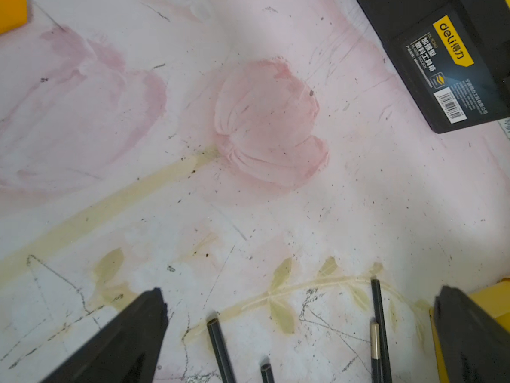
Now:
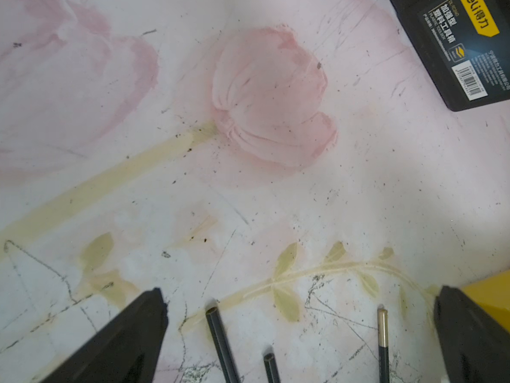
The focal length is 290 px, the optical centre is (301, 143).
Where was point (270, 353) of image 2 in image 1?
[266, 363]
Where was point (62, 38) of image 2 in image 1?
[83, 73]
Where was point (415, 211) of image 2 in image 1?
[403, 228]
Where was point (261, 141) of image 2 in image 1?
[258, 163]
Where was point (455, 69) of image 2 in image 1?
[437, 95]
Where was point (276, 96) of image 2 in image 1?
[272, 122]
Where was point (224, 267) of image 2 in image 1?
[224, 280]
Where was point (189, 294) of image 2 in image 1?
[192, 306]
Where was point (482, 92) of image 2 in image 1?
[462, 116]
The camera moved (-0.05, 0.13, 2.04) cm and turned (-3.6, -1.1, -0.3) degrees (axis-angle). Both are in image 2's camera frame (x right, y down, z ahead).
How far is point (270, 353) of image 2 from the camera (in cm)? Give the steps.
Same point in image 1: (266, 363)
Lens distortion: small, but non-square pixels can throw off triangulation
Depth ~ 19.1 cm
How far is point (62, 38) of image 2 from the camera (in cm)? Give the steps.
Same point in image 1: (83, 73)
Lens distortion: small, but non-square pixels can throw off triangulation
Depth ~ 16.2 cm
